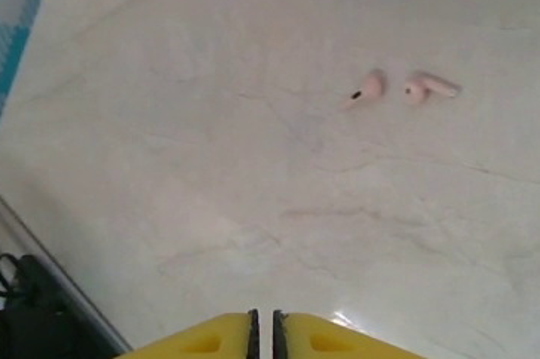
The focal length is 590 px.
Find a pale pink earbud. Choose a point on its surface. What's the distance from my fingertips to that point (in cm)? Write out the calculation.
Where the fingertips would meet: pixel (264, 343), depth ≈ 9.3 cm
Pale pink earbud: pixel (373, 85), depth ≈ 36.4 cm
Ahead = object depth - fingertip depth = 36.4 - 9.3 = 27.1 cm
Right of the fingertips ≈ 7.2 cm
Down from the fingertips ≈ -5.9 cm
Straight-line distance = √(ahead² + right² + down²) = √(27.1² + 7.2² + (-5.9)²) = 28.7 cm
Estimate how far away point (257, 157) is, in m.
0.424
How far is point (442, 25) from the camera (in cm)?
34.9
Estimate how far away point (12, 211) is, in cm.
63.5
